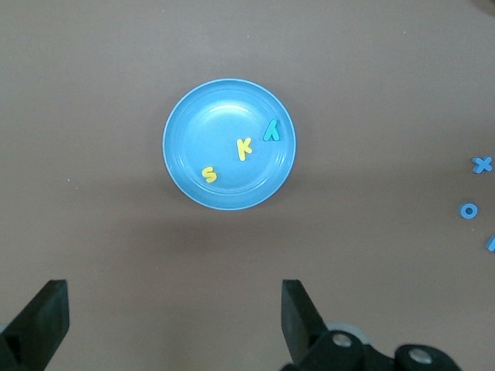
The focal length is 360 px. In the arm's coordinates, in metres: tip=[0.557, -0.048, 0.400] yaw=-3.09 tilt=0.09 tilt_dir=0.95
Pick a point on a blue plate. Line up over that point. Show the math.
Blue plate: pixel (215, 114)
Going straight down, the gripper lands at: (206, 150)
Error right in the picture ≈ 0.015 m
Error up in the picture ≈ 0.055 m
Picture right, in the arm's axes = (cos(yaw), sin(yaw)) = (cos(-3.09), sin(-3.09)) = (-0.999, -0.052)
Picture up, in the arm's axes = (-sin(yaw), cos(yaw)) = (0.052, -0.999)
Move = error right · picture right + error up · picture up = 0.015 · (-0.999, -0.052) + 0.055 · (0.052, -0.999) = (-0.012, -0.056) m
New position = tip + move = (0.557, -0.048) + (-0.012, -0.056) = (0.545, -0.104) m
Length of the move = √((-0.012)² + (-0.056)²) = 0.057 m
Lined up before the move (within 0.02 m)? 0.057 ≥ 0.02, so no
